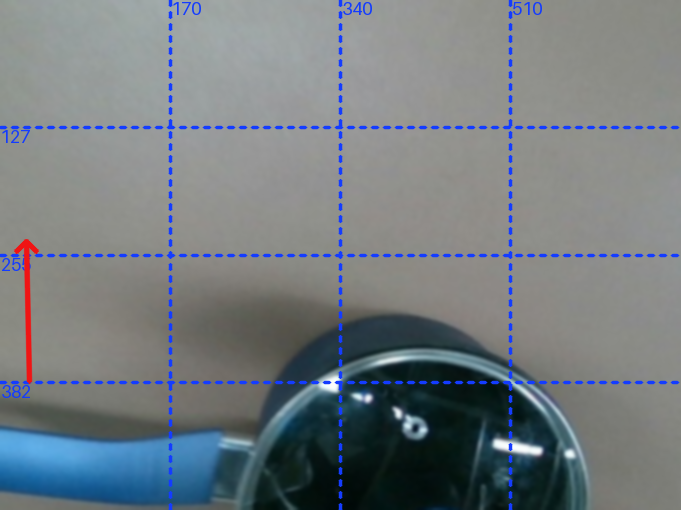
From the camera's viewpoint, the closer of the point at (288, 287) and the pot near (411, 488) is the pot near (411, 488).
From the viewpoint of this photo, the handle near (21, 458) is 27 cm away.
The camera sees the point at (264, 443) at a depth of 30 cm.
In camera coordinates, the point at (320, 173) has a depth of 37 cm.
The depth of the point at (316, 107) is 36 cm.
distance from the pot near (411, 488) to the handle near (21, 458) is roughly 17 cm
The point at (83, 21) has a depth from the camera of 35 cm.
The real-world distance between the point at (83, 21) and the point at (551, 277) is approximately 29 cm.
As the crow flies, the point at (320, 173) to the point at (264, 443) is 15 cm.
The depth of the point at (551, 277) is 38 cm.
